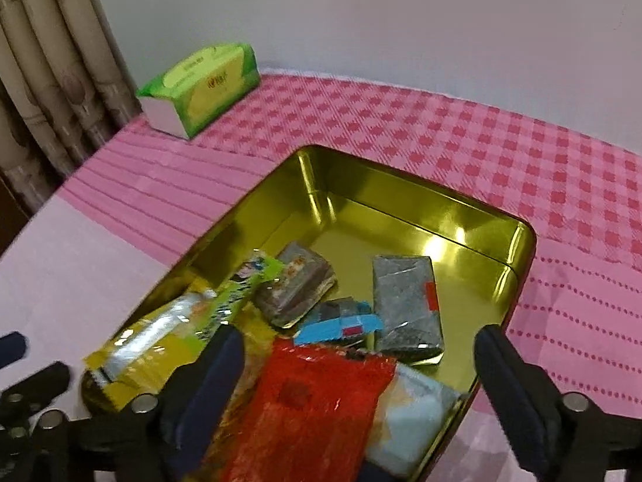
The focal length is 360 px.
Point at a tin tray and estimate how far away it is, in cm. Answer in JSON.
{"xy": [500, 234], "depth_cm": 20.7}
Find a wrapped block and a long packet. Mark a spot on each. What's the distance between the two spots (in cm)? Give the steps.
Wrapped block: at (407, 304), depth ≈ 18.8 cm
Long packet: at (296, 456), depth ≈ 12.3 cm
Offset in the image plane ≈ 7.3 cm
Depth offset = 18.8 − 12.3 = 6.5 cm
Total distance = √(offset in the image plane² + depth offset²) = √(7.3² + 6.5²) = 9.8 cm
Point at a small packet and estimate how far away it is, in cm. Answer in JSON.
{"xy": [340, 327], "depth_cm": 17.1}
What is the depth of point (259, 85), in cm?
43.2
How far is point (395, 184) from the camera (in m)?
0.233
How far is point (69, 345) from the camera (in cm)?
21.5
